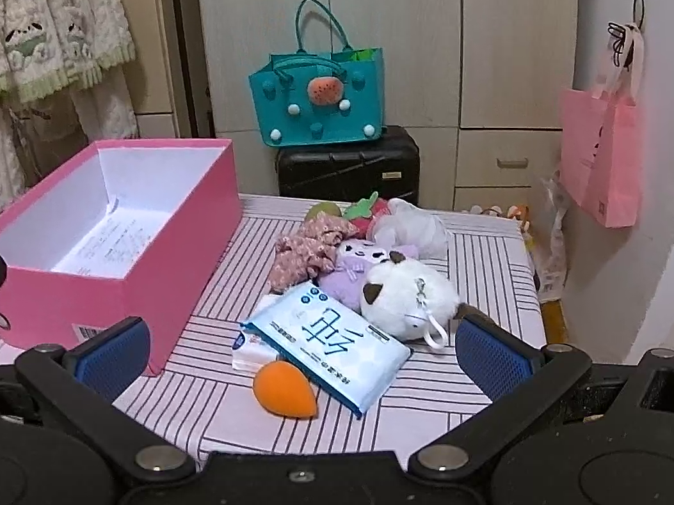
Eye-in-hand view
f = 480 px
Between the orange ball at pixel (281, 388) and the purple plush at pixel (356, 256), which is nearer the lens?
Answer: The orange ball.
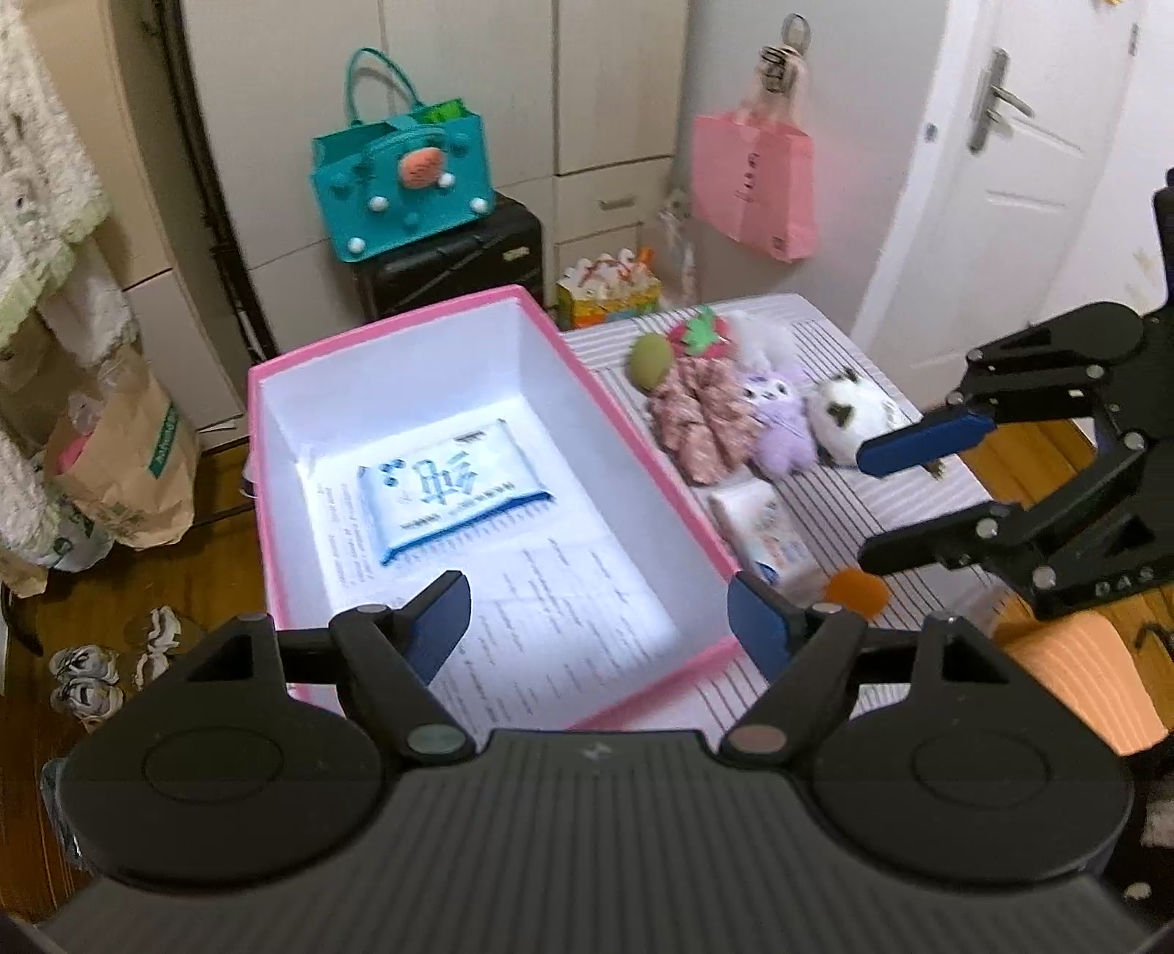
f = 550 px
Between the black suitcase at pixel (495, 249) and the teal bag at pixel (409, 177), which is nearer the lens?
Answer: The teal bag.
